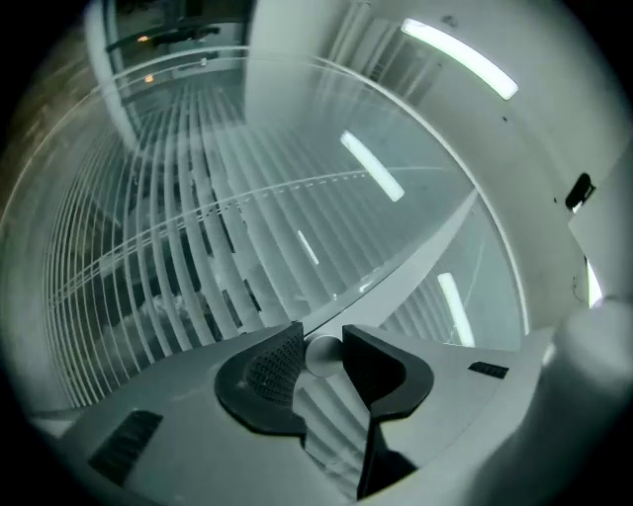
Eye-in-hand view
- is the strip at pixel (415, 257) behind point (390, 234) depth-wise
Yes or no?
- no
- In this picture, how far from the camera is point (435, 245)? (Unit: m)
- 0.201 m
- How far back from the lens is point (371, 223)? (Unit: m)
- 0.219 m
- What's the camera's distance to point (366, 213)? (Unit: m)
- 0.224 m
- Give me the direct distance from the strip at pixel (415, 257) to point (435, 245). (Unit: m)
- 0.064 m
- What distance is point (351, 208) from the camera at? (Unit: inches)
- 8.6 in
